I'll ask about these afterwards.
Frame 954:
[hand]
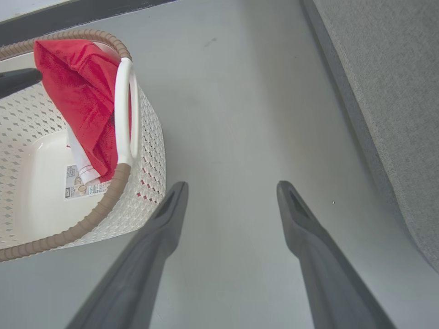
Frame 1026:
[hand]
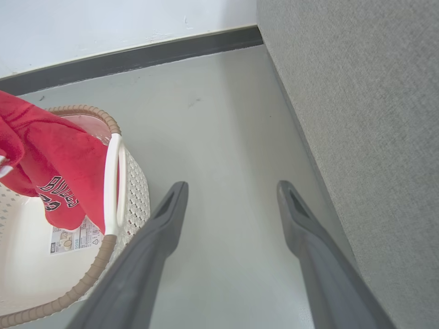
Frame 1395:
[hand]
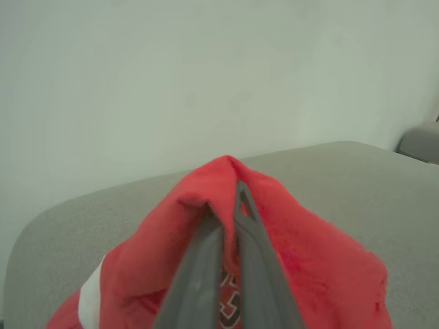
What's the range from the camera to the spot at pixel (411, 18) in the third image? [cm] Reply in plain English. It's roughly 73.1 cm from the lens.
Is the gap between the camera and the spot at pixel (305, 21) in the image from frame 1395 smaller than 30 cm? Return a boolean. false
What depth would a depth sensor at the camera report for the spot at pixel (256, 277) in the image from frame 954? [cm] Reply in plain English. It's roughly 28.0 cm from the lens.
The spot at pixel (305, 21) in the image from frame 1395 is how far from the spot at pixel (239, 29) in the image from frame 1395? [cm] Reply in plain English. It comes to 18.7 cm.
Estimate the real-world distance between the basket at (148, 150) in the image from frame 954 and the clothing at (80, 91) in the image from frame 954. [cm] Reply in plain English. I'd say 8.6 cm.
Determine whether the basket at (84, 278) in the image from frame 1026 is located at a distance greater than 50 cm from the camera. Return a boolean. false
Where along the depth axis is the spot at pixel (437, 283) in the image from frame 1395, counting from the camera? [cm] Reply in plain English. Around 22.5 cm.
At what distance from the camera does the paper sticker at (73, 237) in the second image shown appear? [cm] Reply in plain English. Approximately 37.4 cm.
